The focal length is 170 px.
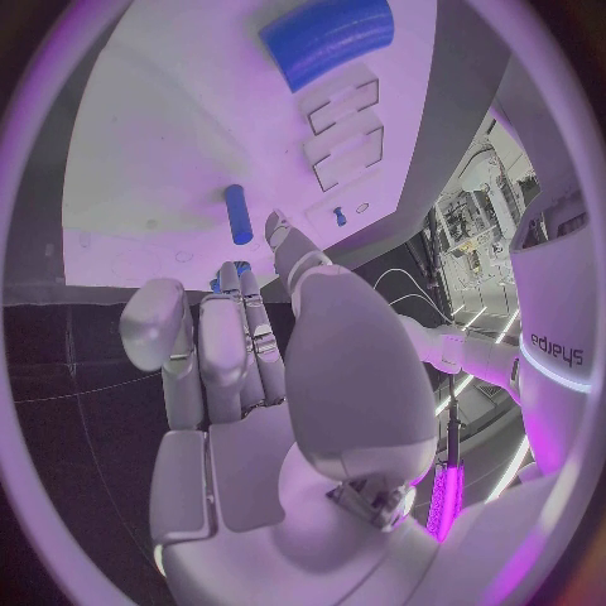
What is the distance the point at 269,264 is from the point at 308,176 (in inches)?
7.62

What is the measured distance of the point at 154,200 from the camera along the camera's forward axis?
0.10 m

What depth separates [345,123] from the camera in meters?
0.10

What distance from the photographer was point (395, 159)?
16.7 cm

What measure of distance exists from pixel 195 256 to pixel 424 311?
33.83 inches

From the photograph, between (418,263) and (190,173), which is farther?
(418,263)

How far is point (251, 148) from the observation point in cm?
10.9

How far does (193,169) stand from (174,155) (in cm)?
1.8

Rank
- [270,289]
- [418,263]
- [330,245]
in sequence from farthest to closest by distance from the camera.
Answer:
[418,263] → [270,289] → [330,245]

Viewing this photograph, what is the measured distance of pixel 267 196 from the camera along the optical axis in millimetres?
164

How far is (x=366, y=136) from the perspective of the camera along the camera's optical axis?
0.11 m

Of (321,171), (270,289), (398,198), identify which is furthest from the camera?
(270,289)

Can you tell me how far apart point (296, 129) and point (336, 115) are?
0.03 metres

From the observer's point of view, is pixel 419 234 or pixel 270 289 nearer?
pixel 270 289

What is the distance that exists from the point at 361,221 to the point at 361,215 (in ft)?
0.09

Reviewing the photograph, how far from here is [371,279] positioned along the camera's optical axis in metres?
0.74

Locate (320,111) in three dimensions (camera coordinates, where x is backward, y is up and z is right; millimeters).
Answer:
(-89, 106, 16)

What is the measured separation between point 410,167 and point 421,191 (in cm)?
11.6

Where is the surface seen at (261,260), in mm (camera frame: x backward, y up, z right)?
(-302, 61, -64)

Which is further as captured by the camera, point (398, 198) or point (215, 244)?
point (398, 198)

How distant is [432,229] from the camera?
54.1cm

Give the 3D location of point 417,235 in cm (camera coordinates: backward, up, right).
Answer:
(-66.8, 25.5, 57.2)

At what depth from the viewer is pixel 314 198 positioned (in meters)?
0.19
